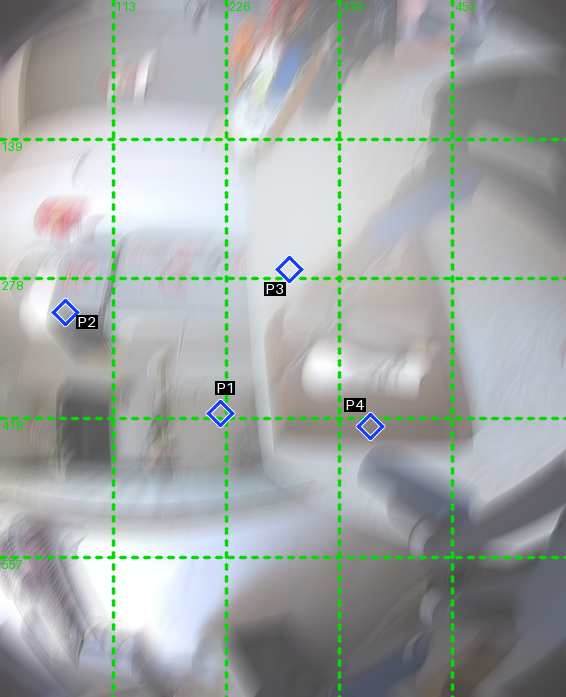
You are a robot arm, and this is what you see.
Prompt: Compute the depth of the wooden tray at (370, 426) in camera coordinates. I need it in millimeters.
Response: Close to 228 millimetres.

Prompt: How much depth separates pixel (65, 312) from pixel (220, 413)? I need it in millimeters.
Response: Around 1432 millimetres, I think.

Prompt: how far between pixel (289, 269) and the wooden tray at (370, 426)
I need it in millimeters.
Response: Close to 272 millimetres.

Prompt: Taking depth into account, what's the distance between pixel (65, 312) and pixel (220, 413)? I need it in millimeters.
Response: Close to 1602 millimetres.

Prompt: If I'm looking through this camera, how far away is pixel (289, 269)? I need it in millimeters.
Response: Estimated at 403 millimetres.

